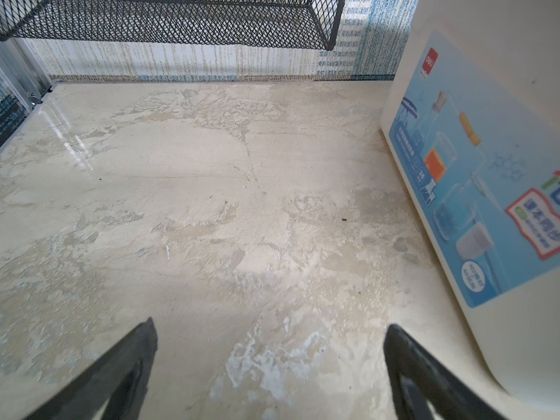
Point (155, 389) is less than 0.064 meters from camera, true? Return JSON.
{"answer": false}
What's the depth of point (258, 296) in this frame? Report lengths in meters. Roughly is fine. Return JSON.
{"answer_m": 0.17}
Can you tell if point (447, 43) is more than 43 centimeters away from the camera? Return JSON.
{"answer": false}
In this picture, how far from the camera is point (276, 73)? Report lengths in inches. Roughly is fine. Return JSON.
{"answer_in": 15}
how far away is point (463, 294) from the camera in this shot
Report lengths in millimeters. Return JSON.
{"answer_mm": 170}
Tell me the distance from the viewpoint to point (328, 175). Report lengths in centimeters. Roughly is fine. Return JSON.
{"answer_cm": 25}
